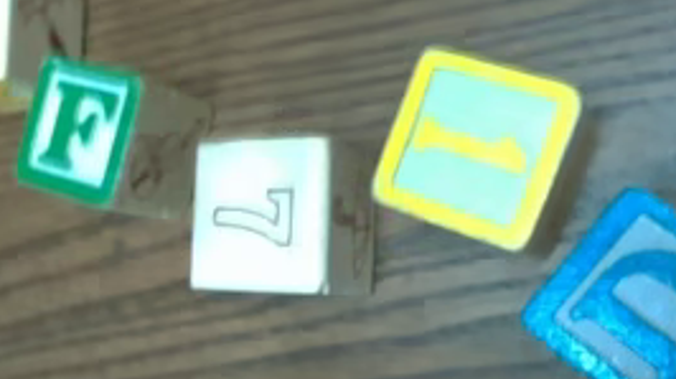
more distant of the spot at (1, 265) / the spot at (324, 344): the spot at (1, 265)
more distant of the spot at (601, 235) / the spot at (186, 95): the spot at (186, 95)
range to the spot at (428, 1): 19 cm
